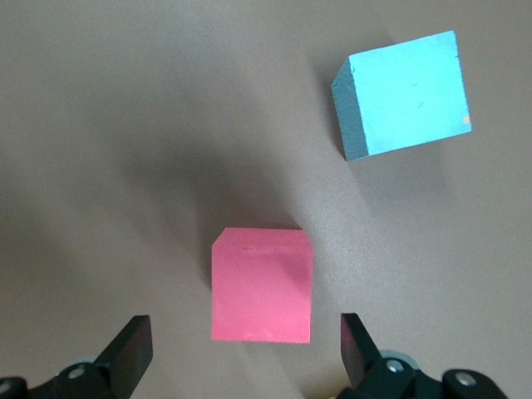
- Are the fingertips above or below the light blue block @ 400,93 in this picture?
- In the picture, the fingertips are below the light blue block @ 400,93.
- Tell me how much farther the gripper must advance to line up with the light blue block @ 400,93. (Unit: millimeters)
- 32 millimeters forward.
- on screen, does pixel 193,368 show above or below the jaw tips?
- Pixel 193,368 appears below the jaw tips in the 2D image.
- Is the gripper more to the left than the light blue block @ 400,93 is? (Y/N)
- Y
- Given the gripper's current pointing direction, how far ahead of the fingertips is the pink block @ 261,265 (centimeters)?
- 2.6 centimeters along the approach axis.
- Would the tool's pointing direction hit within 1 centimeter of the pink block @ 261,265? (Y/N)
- N
